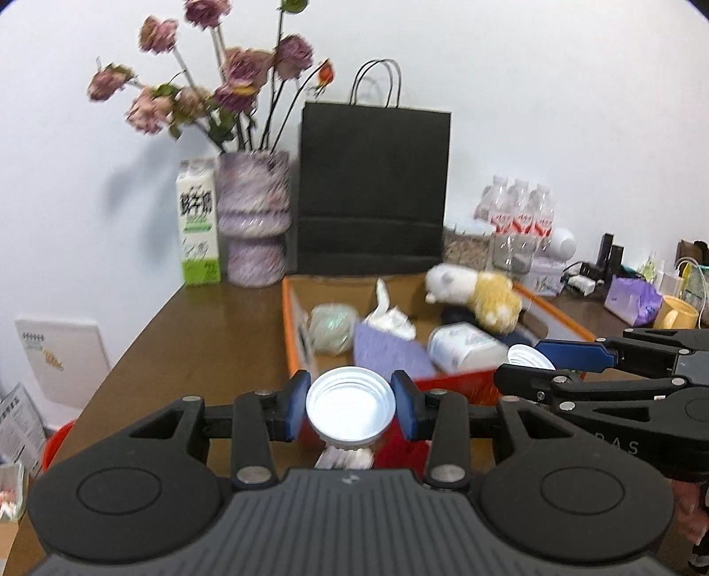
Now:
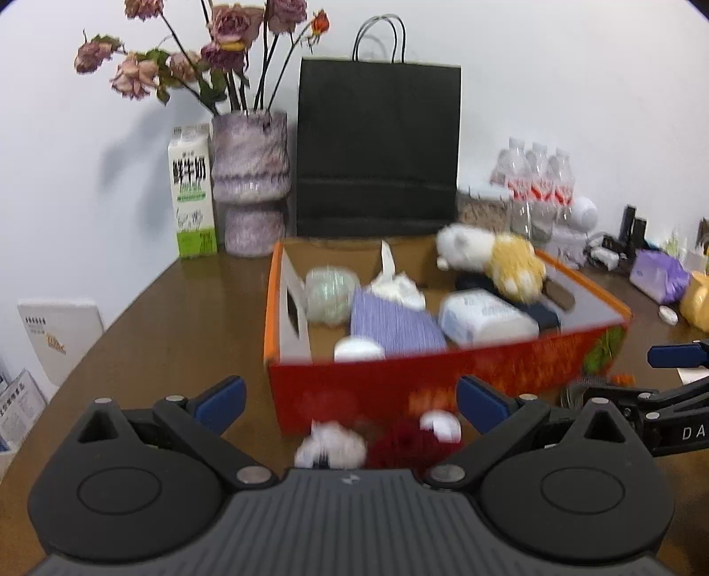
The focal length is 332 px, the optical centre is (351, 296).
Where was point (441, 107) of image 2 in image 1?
[431, 150]
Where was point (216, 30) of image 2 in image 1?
[229, 73]
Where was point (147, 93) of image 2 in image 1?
[160, 129]
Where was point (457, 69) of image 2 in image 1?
[448, 114]
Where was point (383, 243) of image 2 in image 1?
[379, 280]
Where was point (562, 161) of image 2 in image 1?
[542, 196]
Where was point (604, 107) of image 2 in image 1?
[584, 141]
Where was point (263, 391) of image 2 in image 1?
hidden
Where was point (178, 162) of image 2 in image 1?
[186, 195]
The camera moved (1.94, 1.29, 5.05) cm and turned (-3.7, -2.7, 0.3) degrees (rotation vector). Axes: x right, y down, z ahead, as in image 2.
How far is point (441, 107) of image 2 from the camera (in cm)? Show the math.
Same point in image 1: (431, 150)
Lens distortion: too large to triangulate
Estimated depth ≈ 44.0 cm
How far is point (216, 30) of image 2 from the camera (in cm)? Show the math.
Same point in image 1: (229, 73)
Lens distortion: too large to triangulate
Estimated depth ≈ 28.9 cm
